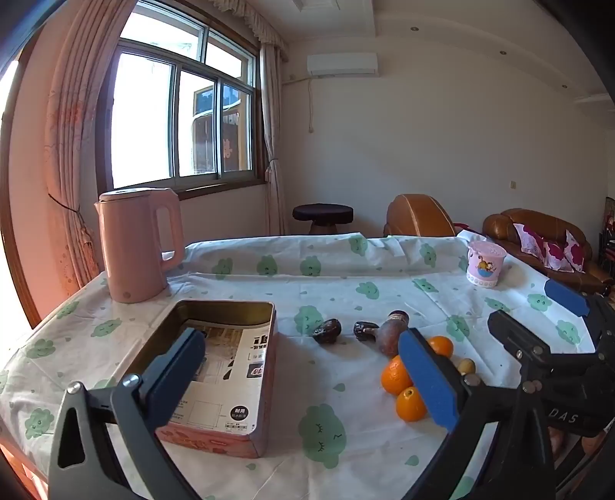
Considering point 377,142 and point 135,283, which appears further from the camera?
point 377,142

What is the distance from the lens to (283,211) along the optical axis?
252.2 centimetres

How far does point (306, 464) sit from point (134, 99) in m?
1.650

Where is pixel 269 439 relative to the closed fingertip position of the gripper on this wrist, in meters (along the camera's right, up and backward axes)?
(-0.029, -0.128, -0.041)

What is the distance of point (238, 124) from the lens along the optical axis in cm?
200.1

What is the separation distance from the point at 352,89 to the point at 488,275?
8.408ft

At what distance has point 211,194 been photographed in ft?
5.354

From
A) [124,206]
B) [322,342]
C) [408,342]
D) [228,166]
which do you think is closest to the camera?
[408,342]

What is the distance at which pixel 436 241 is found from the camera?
20.88 inches

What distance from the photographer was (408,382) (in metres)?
0.195

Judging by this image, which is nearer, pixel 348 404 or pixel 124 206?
pixel 348 404

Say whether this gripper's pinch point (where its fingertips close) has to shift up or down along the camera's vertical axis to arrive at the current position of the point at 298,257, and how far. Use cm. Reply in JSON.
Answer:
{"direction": "up", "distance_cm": 4.6}

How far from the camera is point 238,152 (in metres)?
2.100

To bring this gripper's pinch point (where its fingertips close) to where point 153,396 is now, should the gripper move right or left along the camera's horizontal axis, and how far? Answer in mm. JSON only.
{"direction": "left", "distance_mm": 50}

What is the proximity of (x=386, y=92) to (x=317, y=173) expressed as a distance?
50.00 inches

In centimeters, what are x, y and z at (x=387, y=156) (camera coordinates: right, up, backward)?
(93.9, 115.2, -223.5)

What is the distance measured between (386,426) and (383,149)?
2598 millimetres

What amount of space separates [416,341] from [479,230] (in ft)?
9.671

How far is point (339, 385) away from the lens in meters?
0.235

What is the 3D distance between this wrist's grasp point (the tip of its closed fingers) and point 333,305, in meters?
0.266

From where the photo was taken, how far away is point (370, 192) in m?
2.432

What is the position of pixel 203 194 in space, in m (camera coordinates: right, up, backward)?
(-0.701, 0.496, -1.541)

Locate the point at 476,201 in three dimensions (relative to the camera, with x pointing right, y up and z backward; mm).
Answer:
(2004, 703, -2071)

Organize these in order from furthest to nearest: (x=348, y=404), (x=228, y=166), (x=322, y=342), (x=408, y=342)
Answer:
1. (x=228, y=166)
2. (x=322, y=342)
3. (x=348, y=404)
4. (x=408, y=342)

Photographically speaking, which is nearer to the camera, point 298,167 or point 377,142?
point 377,142

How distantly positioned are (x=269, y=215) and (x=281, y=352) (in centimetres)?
231.6

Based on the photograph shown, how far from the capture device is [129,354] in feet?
0.827
